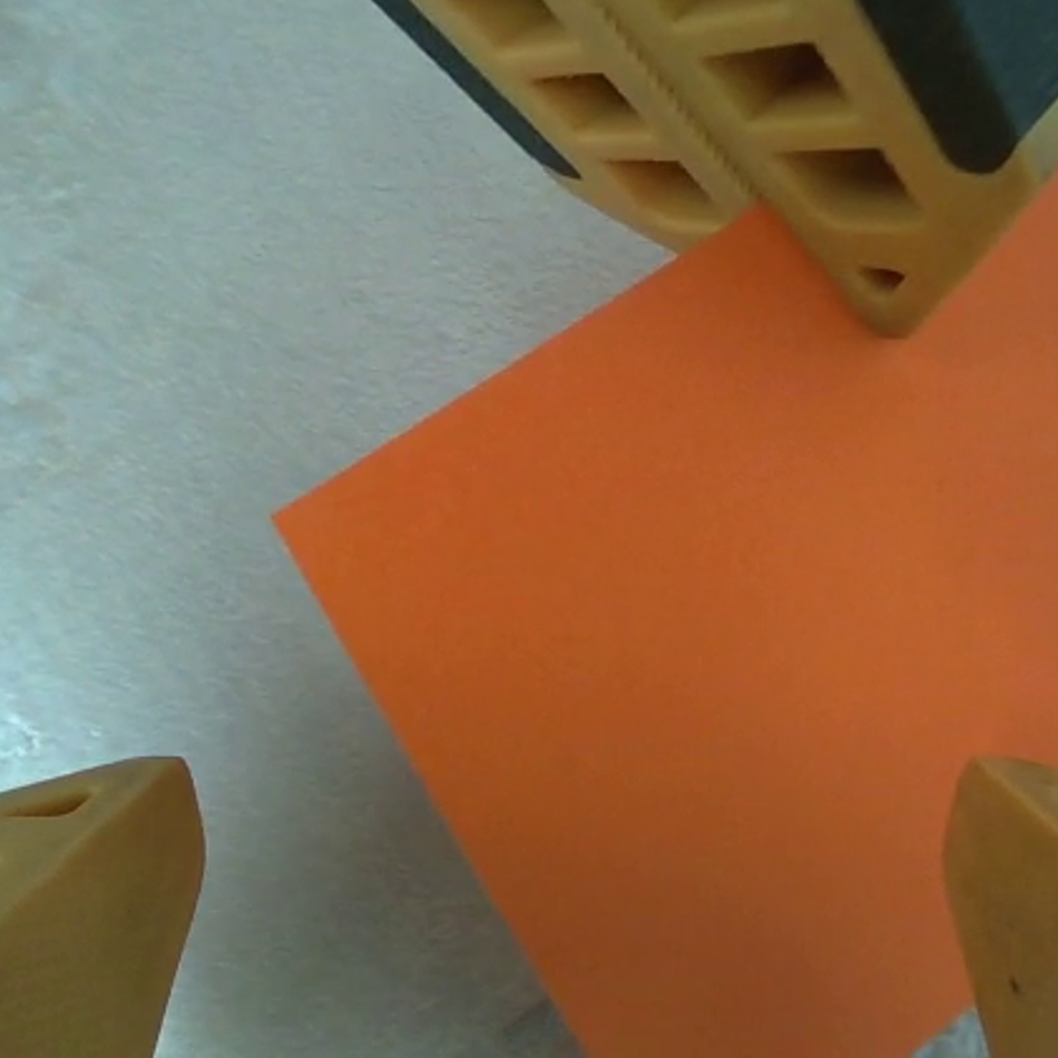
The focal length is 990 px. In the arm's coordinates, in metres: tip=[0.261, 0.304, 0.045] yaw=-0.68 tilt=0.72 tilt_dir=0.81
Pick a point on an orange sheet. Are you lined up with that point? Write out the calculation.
Orange sheet: pixel (692, 604)
Spot straight below the gripper: (573, 804)
Offset right in the image: about 0.011 m
Offset up in the image: about 0.019 m
Image right, in the arm's axes = (cos(yaw), sin(yaw)) = (cos(-0.68), sin(-0.68)) = (0.778, -0.629)
Image up, in the arm's axes = (-sin(yaw), cos(yaw)) = (0.629, 0.778)
Move = offset right * image right + offset up * image up = 0.011 * (0.778, -0.629) + 0.019 * (0.629, 0.778) = (0.021, 0.008) m
Target = tip + move = (0.261, 0.304) + (0.021, 0.008) = (0.282, 0.312) m
Length of the move = sqrt(0.021^2 + 0.008^2) = 0.022 m
Lined up (within 0.02 m)? 0.022 >= 0.02, so no
